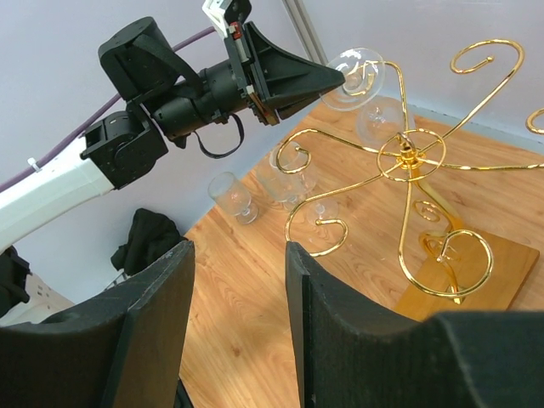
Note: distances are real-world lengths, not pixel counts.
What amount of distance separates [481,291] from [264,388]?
0.355 metres

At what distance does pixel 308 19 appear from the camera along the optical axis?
2.823 feet

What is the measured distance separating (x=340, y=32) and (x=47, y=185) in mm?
694

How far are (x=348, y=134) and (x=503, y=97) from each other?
0.303m

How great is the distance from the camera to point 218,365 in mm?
649

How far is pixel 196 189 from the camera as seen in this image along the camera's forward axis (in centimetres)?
92.8

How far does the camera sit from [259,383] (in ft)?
1.956

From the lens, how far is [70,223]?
0.785 meters

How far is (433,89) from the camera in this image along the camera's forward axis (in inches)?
28.92

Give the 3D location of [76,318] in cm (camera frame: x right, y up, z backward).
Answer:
(-3.9, -2.3, -7.1)

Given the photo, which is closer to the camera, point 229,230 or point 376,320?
point 376,320

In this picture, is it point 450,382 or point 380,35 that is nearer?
point 450,382

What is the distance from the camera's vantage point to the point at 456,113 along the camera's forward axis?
734 mm

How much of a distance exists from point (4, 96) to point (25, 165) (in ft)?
0.436

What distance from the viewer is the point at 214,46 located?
2.587 feet

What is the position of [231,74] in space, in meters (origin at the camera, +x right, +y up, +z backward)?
(-0.043, 0.136, -0.382)

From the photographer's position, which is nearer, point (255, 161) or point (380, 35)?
point (380, 35)
